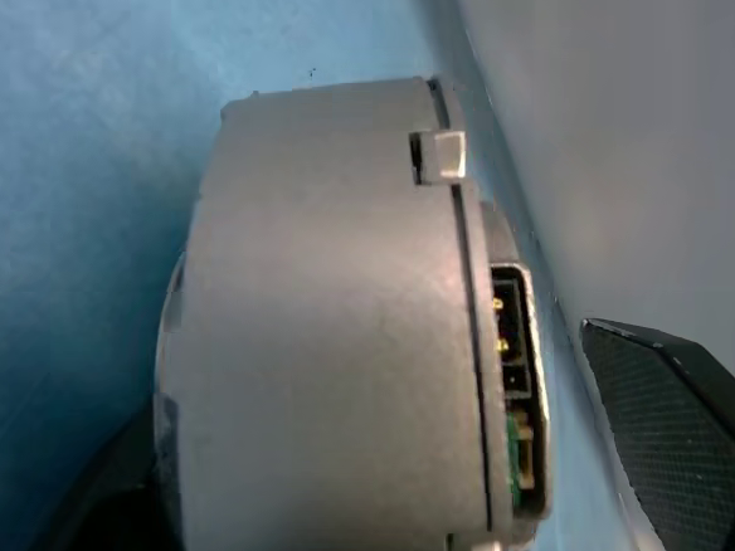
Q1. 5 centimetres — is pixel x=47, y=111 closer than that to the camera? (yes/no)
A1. no

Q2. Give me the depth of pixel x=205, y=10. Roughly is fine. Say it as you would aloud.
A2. thirteen centimetres

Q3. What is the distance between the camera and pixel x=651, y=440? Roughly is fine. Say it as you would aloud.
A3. eight centimetres

